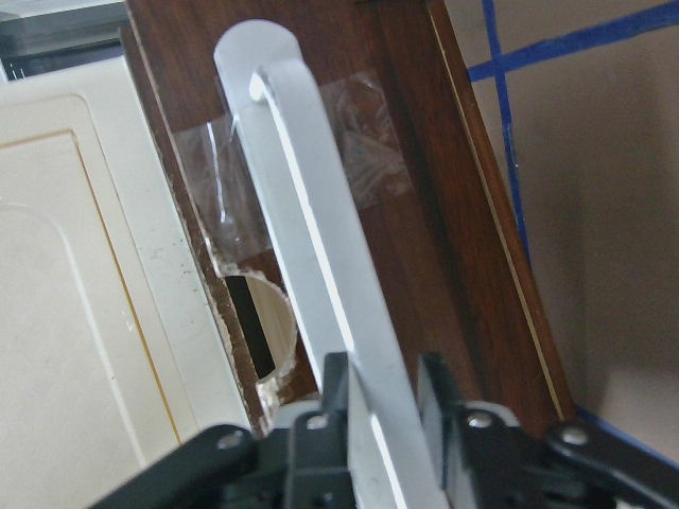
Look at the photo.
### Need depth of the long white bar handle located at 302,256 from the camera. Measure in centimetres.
17.1

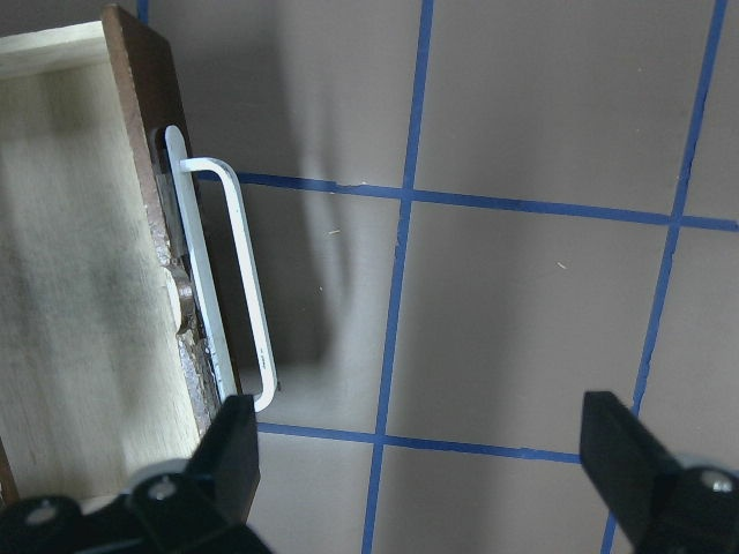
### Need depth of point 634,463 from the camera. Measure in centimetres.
11.5

